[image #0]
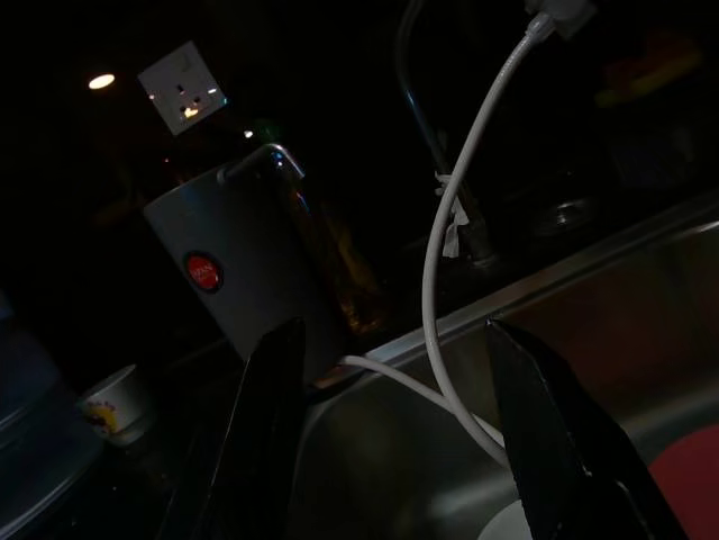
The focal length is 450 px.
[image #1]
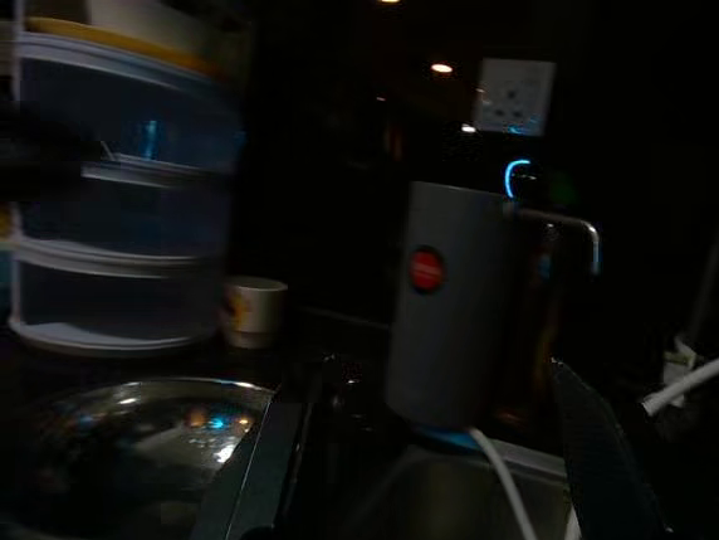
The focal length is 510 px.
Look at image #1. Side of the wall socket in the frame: right.
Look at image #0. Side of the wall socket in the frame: left.
